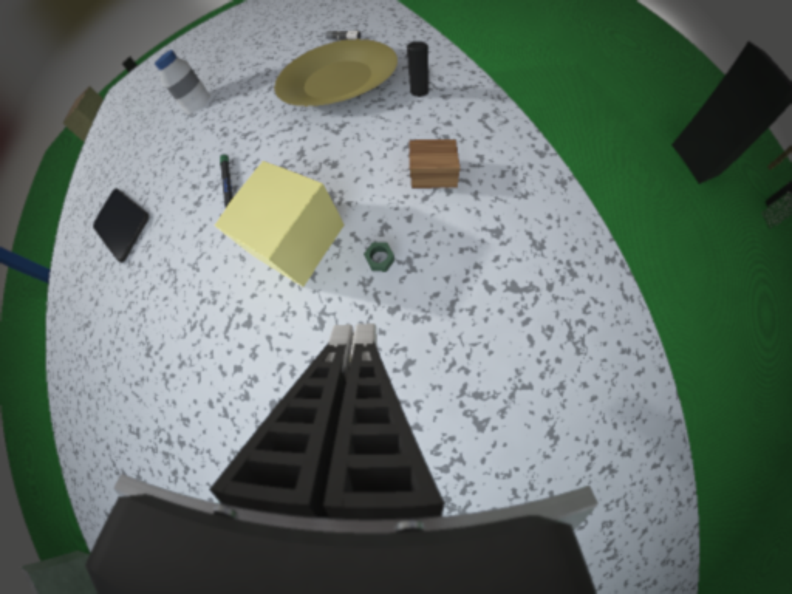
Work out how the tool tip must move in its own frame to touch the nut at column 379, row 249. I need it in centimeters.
right by 0.8 cm, then up by 0.6 cm, then forward by 11.0 cm
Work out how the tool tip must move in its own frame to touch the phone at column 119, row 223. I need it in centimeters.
left by 32.1 cm, then up by 4.0 cm, then forward by 18.2 cm
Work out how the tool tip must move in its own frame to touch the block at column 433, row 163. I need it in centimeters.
right by 4.9 cm, then up by 6.9 cm, then forward by 12.6 cm
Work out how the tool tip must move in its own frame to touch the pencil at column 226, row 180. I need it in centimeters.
left by 14.3 cm, then up by 6.5 cm, then forward by 17.4 cm
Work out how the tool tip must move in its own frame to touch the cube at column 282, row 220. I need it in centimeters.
left by 5.1 cm, then up by 3.7 cm, then forward by 7.3 cm
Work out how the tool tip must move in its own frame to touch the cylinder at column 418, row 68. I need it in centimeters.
right by 4.3 cm, then up by 16.5 cm, then forward by 19.3 cm
